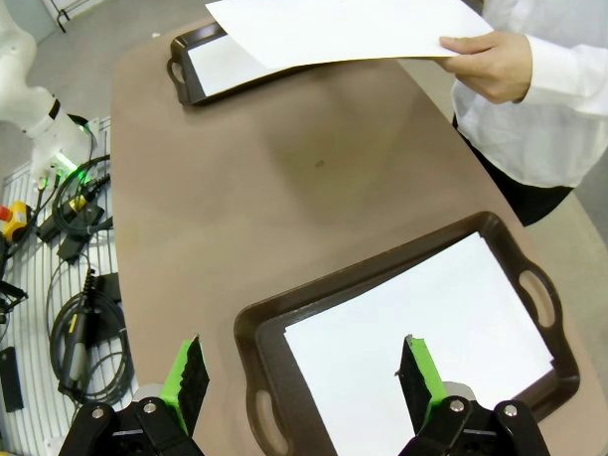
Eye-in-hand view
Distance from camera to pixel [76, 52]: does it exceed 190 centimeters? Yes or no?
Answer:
Yes.
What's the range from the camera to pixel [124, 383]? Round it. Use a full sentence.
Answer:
The scene depth at pixel [124, 383] is 56 centimeters.
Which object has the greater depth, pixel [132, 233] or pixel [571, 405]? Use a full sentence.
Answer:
Between pixel [132, 233] and pixel [571, 405], the one lying at greater depth is pixel [132, 233].
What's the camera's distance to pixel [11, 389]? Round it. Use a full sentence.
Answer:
The range from the camera to pixel [11, 389] is 56 centimeters.
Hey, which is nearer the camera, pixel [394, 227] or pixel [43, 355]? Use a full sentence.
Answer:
Of pixel [394, 227] and pixel [43, 355], the camera is closer to pixel [394, 227].
